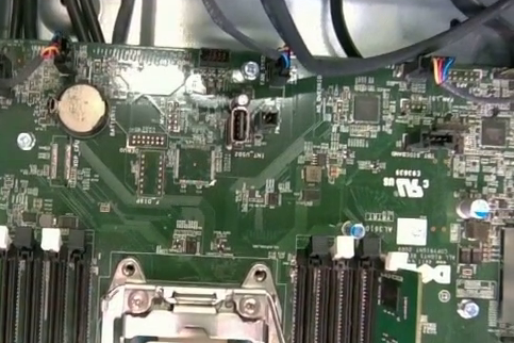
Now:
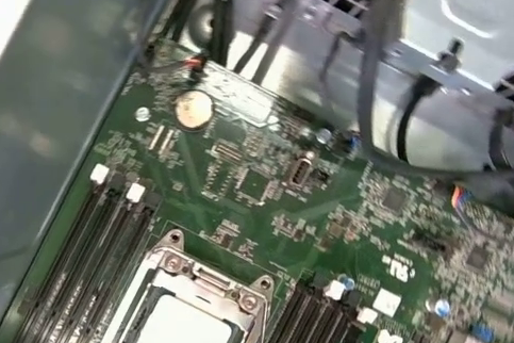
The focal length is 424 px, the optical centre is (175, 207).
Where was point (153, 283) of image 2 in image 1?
[126, 336]
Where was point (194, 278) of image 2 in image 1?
[171, 307]
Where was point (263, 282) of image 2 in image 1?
[256, 274]
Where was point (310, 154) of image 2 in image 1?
[242, 99]
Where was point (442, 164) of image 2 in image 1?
[402, 42]
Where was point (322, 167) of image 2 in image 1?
[265, 107]
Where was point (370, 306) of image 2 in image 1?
[395, 246]
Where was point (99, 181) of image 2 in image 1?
[2, 246]
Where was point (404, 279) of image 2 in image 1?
[420, 194]
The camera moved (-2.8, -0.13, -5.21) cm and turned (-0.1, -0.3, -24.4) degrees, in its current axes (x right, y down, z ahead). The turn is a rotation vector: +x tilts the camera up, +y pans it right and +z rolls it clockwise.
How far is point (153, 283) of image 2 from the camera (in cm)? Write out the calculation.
Match in image 1: (126, 336)
Lens distortion: small
Corrected for the turn = (126, 336) rotated by (0.1, 0.3, 24.4) degrees = (80, 304)
Disparity in x = 80 − 153 = -73 px
Pixels from centre = 80 − 175 = -95 px
Depth = (focal length × move right − pixels from centre × move ahead) / disparity = (424 × (-2.8) − (-95) × (-5.21)) / (-73) = (-1187.2 − 494.95) / (-73) = -1682.15 / (-73) = 23.0 cm
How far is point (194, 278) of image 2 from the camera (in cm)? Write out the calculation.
Match in image 1: (171, 307)
Lens distortion: small
Corrected for the turn = (171, 307) rotated by (0.1, 0.3, 24.4) degrees = (132, 296)
Disparity in x = 132 − 194 = -62 px
Pixels from centre = 132 − 175 = -43 px
Depth = (focal length × move right − pixels from centre × move ahead) / disparity = (424 × (-2.8) − (-43) × (-5.21)) / (-62) = (-1187.2 − 224.03) / (-62) = -1411.23 / (-62) = 22.8 cm
